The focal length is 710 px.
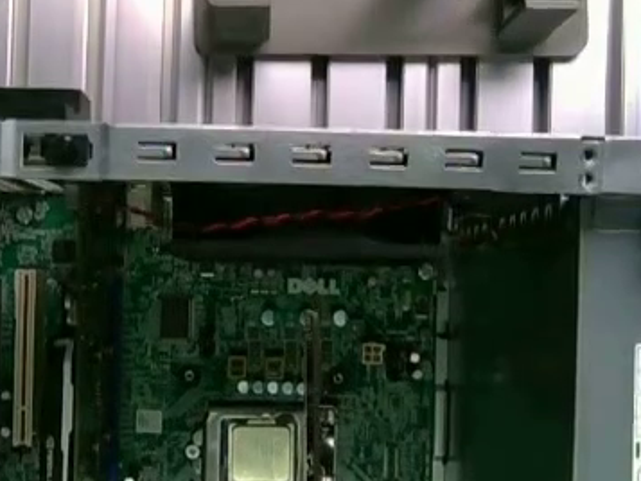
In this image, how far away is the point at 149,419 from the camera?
349 mm

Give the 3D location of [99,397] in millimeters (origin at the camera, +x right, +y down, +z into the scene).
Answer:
(-99, 71, 310)

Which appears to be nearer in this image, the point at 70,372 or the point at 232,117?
the point at 70,372

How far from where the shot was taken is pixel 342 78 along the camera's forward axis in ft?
1.258

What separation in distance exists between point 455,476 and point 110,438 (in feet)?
0.559

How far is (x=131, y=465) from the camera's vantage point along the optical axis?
34.6cm

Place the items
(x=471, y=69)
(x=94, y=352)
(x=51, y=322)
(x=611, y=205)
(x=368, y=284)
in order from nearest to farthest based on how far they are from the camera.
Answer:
(x=611, y=205) < (x=94, y=352) < (x=51, y=322) < (x=368, y=284) < (x=471, y=69)

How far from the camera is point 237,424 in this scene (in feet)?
1.139

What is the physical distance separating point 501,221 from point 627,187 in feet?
0.272

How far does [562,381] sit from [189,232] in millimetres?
130

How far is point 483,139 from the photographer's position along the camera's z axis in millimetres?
211

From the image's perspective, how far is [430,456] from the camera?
361 millimetres

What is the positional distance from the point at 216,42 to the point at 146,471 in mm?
222

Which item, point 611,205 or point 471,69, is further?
point 471,69

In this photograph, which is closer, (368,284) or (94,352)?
(94,352)

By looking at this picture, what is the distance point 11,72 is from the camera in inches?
14.47

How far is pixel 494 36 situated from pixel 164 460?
278 mm

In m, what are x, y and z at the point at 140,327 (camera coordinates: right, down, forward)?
(-0.090, 0.044, 0.352)

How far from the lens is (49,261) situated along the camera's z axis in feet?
1.143

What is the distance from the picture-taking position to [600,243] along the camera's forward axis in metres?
0.227

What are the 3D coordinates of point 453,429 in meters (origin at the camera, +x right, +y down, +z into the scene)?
(0.067, 0.096, 0.360)

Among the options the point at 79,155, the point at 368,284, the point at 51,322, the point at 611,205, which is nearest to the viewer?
the point at 79,155

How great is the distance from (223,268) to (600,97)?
8.70 inches
